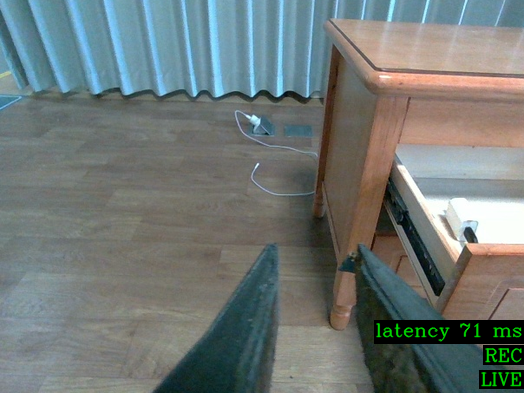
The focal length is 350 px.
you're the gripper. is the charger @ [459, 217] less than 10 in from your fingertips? no
